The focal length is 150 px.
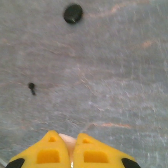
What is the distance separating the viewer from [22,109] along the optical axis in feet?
1.173

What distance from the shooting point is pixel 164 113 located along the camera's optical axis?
10.93 inches

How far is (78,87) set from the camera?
331 mm

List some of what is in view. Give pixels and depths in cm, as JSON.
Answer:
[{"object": "pale white earbud", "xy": [67, 141], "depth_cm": 7.9}]

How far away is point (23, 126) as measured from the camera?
1.137 ft

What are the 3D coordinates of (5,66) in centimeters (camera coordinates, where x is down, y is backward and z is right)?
(-4.9, -40.2, -21.9)

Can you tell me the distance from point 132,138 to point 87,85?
134 mm

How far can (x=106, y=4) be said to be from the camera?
357 millimetres

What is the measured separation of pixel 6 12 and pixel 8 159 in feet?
1.382

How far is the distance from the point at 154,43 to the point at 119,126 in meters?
0.179

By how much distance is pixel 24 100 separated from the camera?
361mm

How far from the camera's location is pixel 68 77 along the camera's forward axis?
34.3 cm

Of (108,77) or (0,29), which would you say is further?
(0,29)

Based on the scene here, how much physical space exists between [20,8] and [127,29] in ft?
1.045

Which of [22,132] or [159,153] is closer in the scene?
[159,153]

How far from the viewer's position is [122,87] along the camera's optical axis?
30.6 centimetres

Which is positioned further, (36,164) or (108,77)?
(108,77)

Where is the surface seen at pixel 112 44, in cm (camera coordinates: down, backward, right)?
(-8.7, -33.2, 6.1)
